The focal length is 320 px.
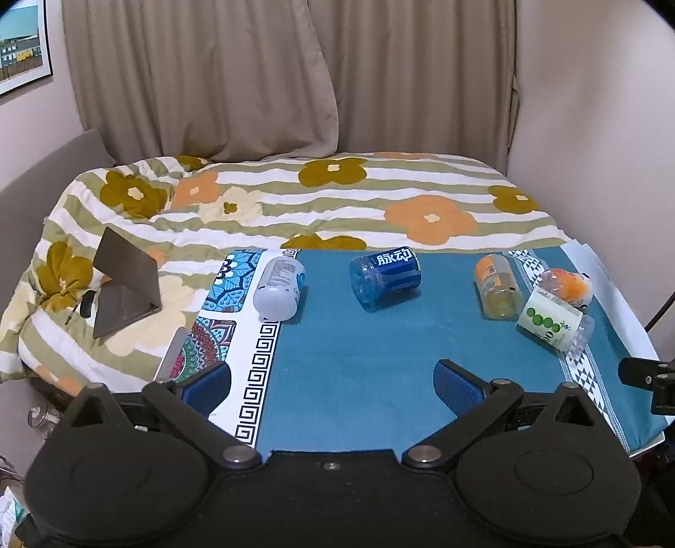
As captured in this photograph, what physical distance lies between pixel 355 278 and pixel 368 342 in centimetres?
9.5

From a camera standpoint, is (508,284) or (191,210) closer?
(508,284)

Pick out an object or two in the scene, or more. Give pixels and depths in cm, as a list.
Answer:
- blue cup [386, 276]: 41.7 cm
- white-and-blue cup [279, 287]: 40.3 cm
- desk [359, 358]: 38.7 cm

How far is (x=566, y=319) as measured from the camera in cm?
33.1

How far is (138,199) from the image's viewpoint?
1.074 metres

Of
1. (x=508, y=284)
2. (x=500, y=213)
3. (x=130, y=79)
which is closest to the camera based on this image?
(x=508, y=284)

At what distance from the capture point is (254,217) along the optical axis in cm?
103.1

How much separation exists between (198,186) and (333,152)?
1.997 feet

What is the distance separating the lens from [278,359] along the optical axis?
39.1cm

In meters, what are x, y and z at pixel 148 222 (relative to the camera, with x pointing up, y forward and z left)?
(0.266, 1.034, 0.703)

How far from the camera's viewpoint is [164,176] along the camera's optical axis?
1283 mm

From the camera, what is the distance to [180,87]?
1165 mm

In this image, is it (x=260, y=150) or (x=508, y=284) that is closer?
(x=508, y=284)

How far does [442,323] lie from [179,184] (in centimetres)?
130.8

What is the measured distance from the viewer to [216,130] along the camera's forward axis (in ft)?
4.629

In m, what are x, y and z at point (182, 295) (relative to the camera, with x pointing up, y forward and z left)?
(-0.009, 0.759, 0.394)

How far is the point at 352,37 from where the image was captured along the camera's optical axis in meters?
1.063

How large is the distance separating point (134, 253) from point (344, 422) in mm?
808
